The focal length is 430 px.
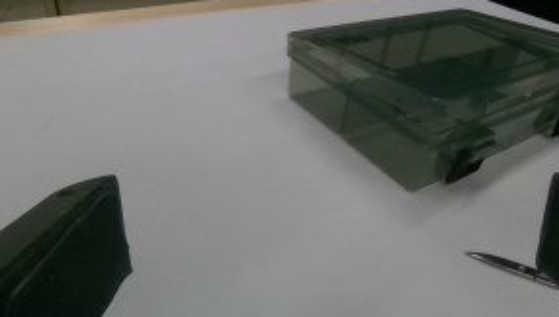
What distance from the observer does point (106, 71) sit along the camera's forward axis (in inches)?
12.75

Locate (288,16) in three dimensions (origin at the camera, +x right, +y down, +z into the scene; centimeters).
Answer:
(1.0, -15.4, 46.3)

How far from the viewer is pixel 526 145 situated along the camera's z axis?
0.292 metres

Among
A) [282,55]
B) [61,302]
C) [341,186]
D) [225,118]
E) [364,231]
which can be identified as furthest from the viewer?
[282,55]

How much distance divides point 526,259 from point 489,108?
0.081m

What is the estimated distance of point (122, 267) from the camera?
85 millimetres

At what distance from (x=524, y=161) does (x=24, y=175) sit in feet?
0.984

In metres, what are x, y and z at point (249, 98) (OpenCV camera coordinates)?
(-0.022, -0.043, 0.310)

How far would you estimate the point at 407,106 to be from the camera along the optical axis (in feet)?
0.720

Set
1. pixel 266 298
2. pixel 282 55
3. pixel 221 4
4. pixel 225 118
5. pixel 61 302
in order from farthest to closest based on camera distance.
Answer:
pixel 221 4, pixel 282 55, pixel 225 118, pixel 266 298, pixel 61 302

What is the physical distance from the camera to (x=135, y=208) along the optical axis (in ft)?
0.693

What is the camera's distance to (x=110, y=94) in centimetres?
29.7

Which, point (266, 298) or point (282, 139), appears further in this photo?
point (282, 139)

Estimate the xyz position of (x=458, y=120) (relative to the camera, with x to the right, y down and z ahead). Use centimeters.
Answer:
(9.3, -2.0, 21.8)

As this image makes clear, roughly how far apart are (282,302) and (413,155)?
10.6 centimetres

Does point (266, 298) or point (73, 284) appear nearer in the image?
point (73, 284)

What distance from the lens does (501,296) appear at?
7.33 inches

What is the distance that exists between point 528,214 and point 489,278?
0.062 m

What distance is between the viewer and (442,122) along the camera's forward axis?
0.211 metres

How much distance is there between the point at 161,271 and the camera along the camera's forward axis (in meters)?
0.183

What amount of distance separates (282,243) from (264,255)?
0.44 inches

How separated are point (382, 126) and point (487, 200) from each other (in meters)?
0.074

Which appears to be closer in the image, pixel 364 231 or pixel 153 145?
pixel 364 231
